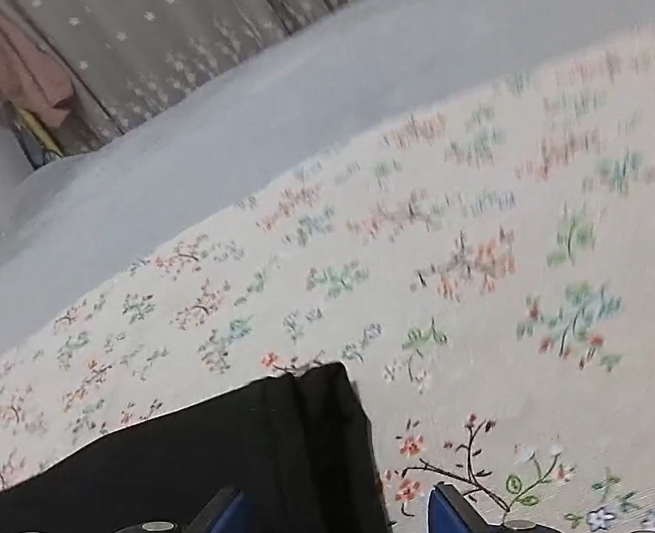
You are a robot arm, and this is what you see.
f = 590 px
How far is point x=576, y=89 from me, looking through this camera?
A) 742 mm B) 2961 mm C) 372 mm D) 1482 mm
C
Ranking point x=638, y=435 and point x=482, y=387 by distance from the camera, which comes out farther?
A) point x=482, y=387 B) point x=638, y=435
A
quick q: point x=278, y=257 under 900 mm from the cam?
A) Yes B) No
A
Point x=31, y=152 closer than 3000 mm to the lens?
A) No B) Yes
B
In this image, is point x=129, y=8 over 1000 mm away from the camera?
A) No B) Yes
B
